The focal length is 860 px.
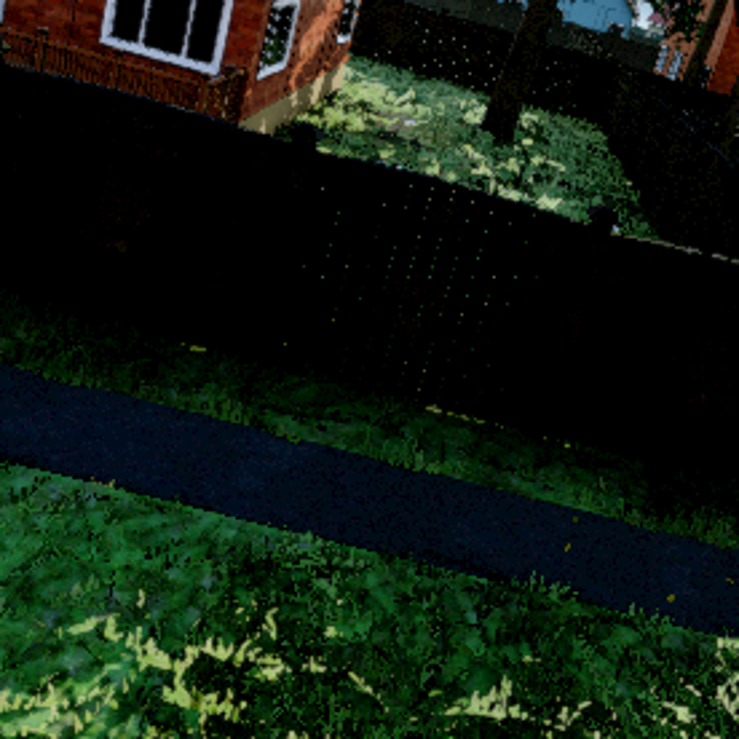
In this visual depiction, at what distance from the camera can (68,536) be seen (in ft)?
23.0

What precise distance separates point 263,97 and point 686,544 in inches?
442

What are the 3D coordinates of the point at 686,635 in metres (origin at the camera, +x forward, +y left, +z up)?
(7.27, -2.62, -2.10)

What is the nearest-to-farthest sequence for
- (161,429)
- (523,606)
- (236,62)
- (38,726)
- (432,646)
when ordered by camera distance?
(38,726) → (432,646) → (523,606) → (161,429) → (236,62)

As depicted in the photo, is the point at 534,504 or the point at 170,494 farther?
the point at 534,504

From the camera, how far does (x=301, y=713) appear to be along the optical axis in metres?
6.07

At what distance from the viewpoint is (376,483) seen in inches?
323

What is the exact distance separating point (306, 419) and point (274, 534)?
167cm

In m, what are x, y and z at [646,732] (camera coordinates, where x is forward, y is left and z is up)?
(6.30, -1.94, -2.40)

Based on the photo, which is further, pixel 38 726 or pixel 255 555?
pixel 255 555

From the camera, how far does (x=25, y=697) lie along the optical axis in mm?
5923

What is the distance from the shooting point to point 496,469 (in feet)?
28.7

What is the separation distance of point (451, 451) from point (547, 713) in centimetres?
300

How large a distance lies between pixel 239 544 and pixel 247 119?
32.5 feet

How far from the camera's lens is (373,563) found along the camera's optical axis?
732 centimetres

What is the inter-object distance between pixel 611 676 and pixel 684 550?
196 cm

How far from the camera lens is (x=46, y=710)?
231 inches

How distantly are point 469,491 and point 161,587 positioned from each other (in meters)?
2.88

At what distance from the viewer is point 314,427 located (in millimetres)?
8694

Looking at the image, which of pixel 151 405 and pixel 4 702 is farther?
pixel 151 405

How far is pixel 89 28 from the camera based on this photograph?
14.4 metres

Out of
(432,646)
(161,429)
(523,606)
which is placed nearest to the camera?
(432,646)

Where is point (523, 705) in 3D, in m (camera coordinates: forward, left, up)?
(6.44, -1.12, -2.22)
